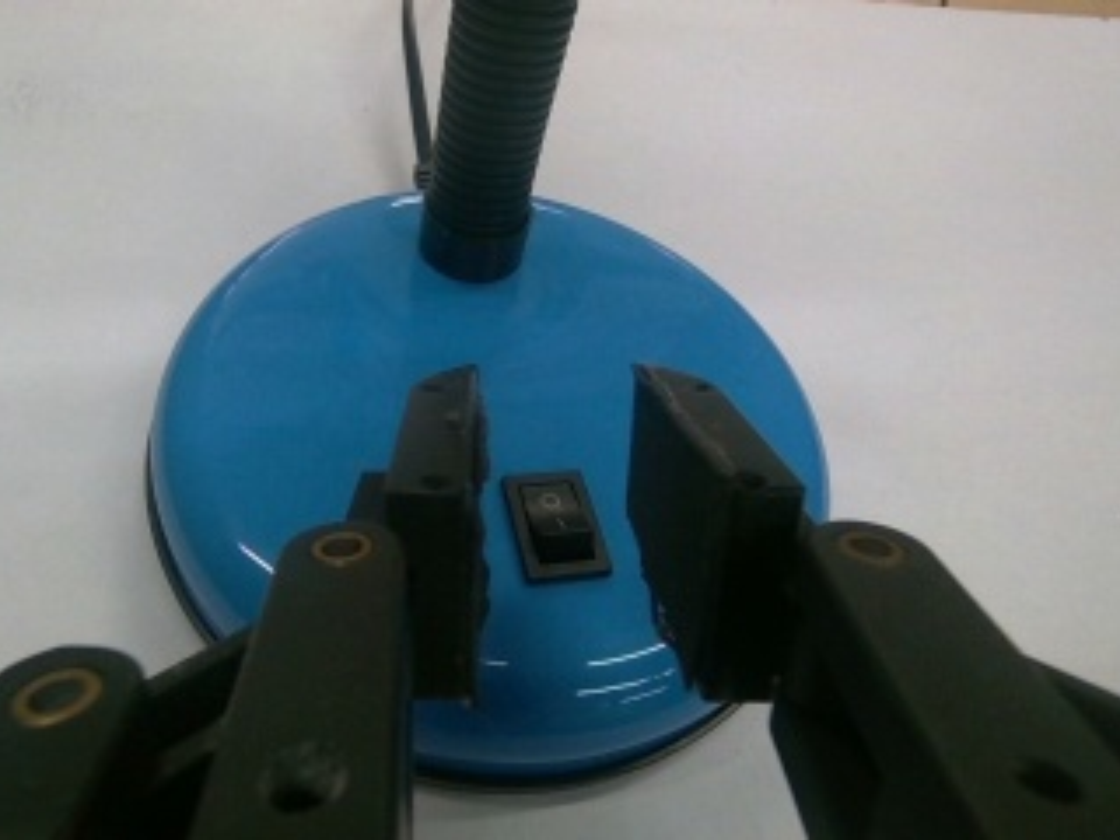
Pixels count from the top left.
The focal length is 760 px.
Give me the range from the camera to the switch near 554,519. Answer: Roughly 130 mm.
